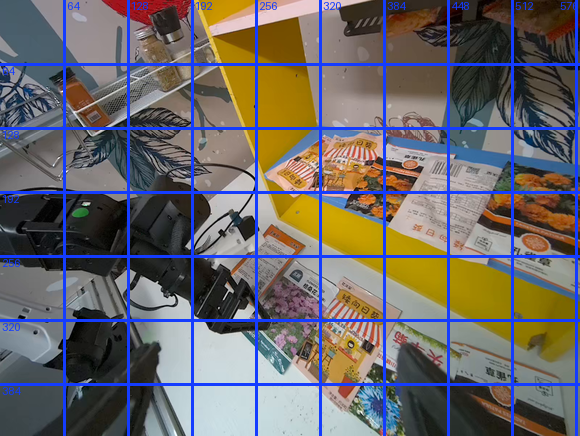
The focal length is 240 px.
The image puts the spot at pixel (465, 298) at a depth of 41 centimetres.
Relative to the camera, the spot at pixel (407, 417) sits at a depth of 9 centimetres.
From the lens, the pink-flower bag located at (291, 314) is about 46 centimetres away.
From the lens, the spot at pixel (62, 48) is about 48 centimetres away.
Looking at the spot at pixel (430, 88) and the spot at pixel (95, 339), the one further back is the spot at pixel (430, 88).
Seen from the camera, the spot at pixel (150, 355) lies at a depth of 9 centimetres.
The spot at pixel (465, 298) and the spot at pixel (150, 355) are 47 centimetres apart.
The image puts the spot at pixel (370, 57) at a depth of 61 centimetres.
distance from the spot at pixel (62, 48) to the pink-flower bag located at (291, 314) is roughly 70 centimetres
